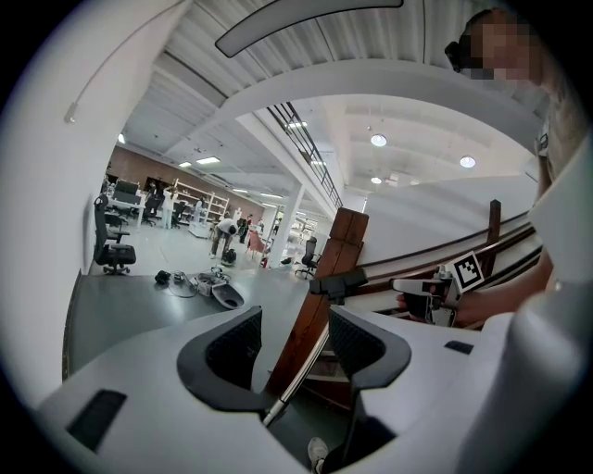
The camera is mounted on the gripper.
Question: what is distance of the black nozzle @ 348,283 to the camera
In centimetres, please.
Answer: Estimated at 55.2 centimetres.

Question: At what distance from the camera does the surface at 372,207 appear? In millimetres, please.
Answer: Roughly 1937 millimetres from the viewpoint.

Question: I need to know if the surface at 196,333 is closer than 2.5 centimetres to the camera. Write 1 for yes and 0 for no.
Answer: 0

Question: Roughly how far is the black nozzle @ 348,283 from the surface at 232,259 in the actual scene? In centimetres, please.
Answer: Best guess: 336.8 centimetres.

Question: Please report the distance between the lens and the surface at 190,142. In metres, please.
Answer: 2.545 metres or so.

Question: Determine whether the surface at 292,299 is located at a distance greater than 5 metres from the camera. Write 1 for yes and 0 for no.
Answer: 0

